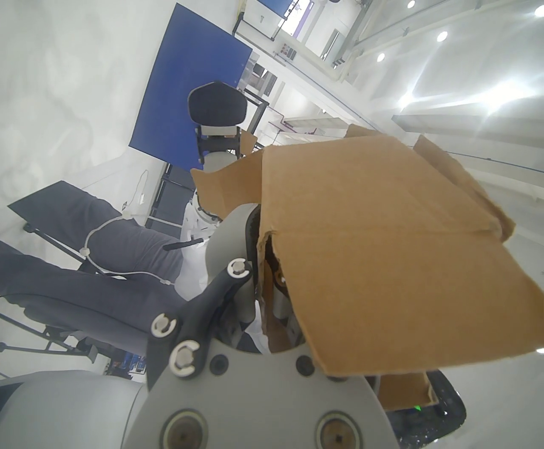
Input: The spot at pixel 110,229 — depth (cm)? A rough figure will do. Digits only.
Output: 71
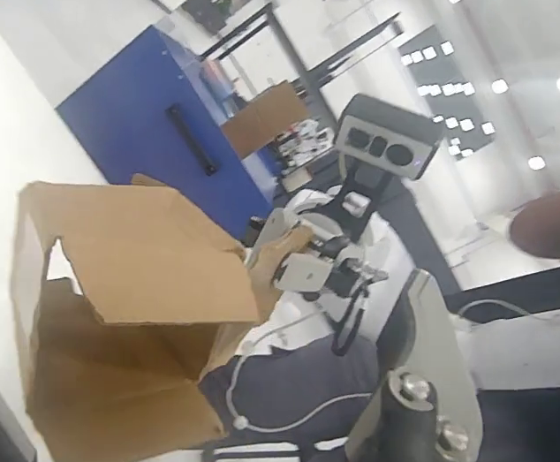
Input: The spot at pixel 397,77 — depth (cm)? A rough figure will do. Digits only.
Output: 678
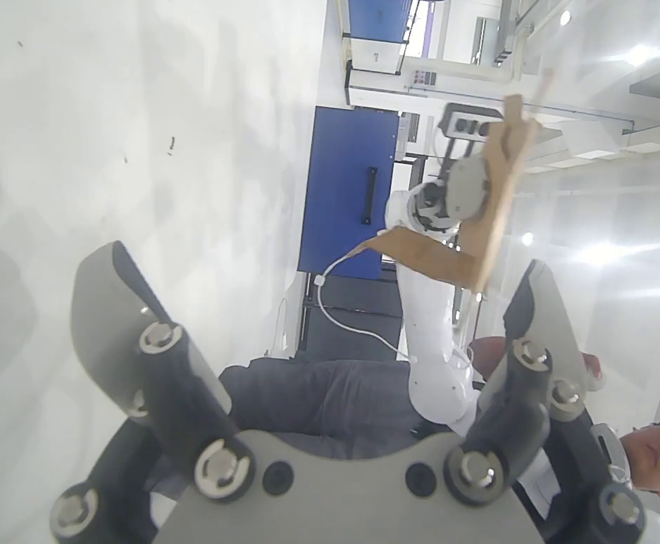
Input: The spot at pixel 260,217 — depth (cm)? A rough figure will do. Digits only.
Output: 41
